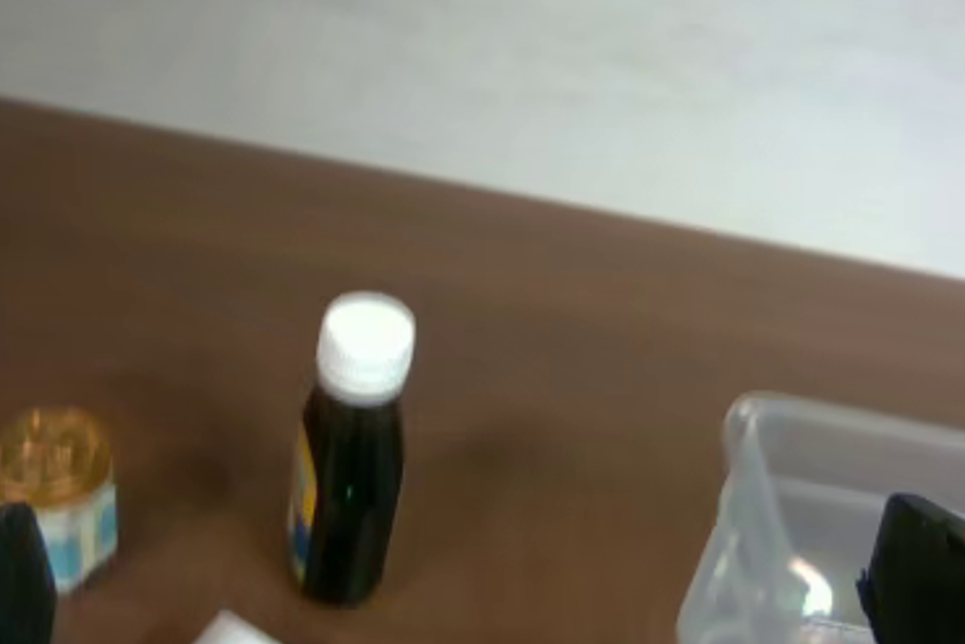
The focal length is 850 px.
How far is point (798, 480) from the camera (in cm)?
30.4
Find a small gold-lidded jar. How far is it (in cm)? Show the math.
Position in the image: (50, 469)
Endpoints: (5, 425), (114, 546)
Size in pixels = sqrt((114 - 5)^2 + (546 - 425)^2) = 163 px
Physical size ≈ 5.6 cm
Depth = focal length * physical size / size in pixels = 850 * 5.6 / 163 = 29.2 cm
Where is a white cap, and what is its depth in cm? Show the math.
Position in the image: (364, 357)
Endpoints: (366, 294), (366, 404)
Size in pixels = 404 - 294 = 110 px
Physical size ≈ 3.7 cm
Depth = focal length * physical size / size in pixels = 850 * 3.7 / 110 = 28.6 cm
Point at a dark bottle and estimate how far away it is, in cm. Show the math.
Position in the image: (346, 480)
Endpoints: (299, 443), (401, 452)
Size in pixels = sqrt((401 - 299)^2 + (452 - 443)^2) = 102 px
Physical size ≈ 3.4 cm
Depth = focal length * physical size / size in pixels = 850 * 3.4 / 102 = 28.3 cm
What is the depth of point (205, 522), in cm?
32.8
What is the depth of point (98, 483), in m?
0.28
